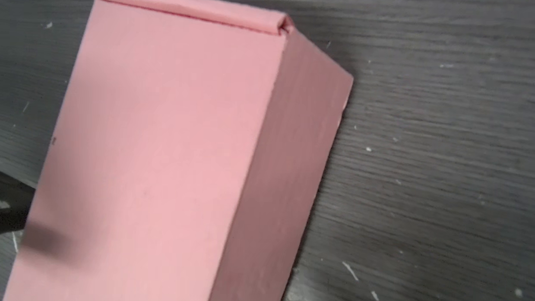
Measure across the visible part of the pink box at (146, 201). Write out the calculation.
True size: about 12.2 cm
Opposite edges: (43, 169), (297, 249)
Size in the image = sqrt((297 - 43)^2 + (249 - 169)^2) = 266 px
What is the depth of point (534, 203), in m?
0.108
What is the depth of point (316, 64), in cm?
11.1
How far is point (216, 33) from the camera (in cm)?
10.9
